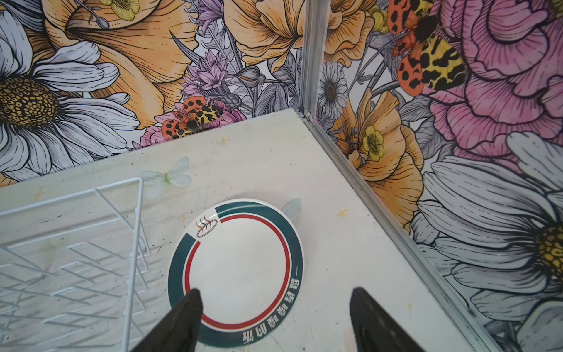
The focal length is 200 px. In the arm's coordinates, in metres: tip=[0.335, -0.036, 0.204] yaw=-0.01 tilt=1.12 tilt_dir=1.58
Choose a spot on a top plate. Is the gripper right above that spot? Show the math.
Top plate: at (237, 267)
Going straight down, the gripper lands at: (280, 327)
Error right in the picture ≈ -0.059 m
Error up in the picture ≈ 0.068 m
Picture right, in the arm's axes = (cos(yaw), sin(yaw)) = (cos(-0.01), sin(-0.01)) = (1.000, -0.010)
Picture up, in the arm's axes = (-sin(yaw), cos(yaw)) = (0.010, 1.000)
Move = error right * picture right + error up * picture up = -0.059 * (1.000, -0.010) + 0.068 * (0.010, 1.000) = (-0.058, 0.069) m
Goal = tip + move = (0.335, -0.036) + (-0.058, 0.069) = (0.277, 0.033) m
Length of the move = sqrt((-0.058)^2 + 0.069^2) = 0.090 m
Lined up (within 0.02 m)? 0.090 >= 0.02, so no
